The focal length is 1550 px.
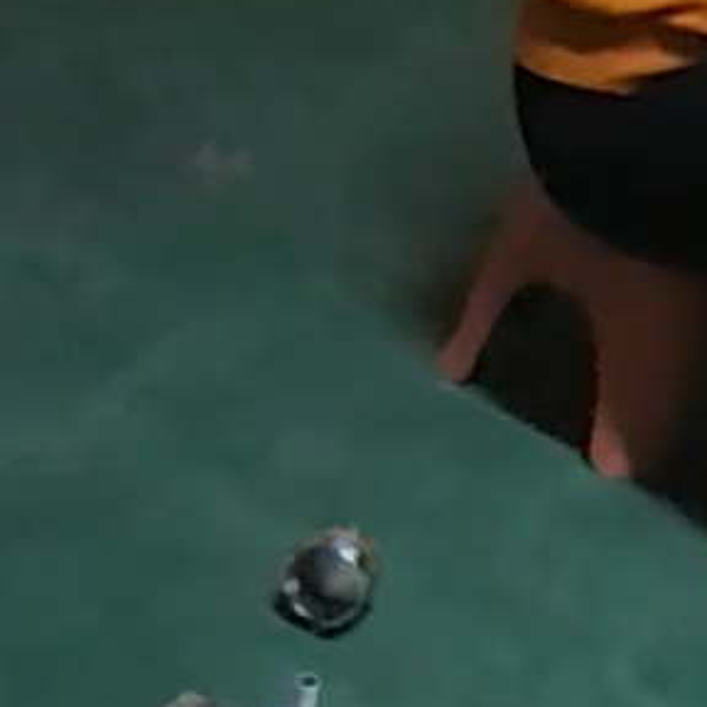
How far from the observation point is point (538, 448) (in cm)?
135.1

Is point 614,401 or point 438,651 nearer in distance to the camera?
point 438,651

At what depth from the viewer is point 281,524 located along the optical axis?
1.198m

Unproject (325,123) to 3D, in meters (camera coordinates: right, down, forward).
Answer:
(-0.034, -0.270, 1.877)

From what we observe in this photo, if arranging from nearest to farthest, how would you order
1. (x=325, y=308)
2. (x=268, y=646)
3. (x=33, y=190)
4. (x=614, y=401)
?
1. (x=268, y=646)
2. (x=614, y=401)
3. (x=325, y=308)
4. (x=33, y=190)

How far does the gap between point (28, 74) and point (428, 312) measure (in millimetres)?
603

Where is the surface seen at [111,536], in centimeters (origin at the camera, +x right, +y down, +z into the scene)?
(-18.2, 13.8, 115.4)

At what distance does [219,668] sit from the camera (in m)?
1.076

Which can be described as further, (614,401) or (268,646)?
(614,401)

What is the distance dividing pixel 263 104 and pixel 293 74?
8.2 cm

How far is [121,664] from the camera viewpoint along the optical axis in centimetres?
107.5

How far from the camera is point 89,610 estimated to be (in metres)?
1.107

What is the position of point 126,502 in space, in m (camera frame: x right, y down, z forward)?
(-0.175, 0.114, 1.183)

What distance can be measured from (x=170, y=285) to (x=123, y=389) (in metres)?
0.219

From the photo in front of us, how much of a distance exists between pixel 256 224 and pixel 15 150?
0.899ft

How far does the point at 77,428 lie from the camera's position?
1.294m

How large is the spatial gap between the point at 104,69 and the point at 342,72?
0.290 m

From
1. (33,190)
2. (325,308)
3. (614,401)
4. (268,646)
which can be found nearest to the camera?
(268,646)

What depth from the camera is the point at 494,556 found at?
3.976ft

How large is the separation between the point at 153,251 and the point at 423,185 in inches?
14.04

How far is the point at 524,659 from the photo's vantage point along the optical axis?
110.5 cm

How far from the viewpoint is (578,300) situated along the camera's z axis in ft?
4.277
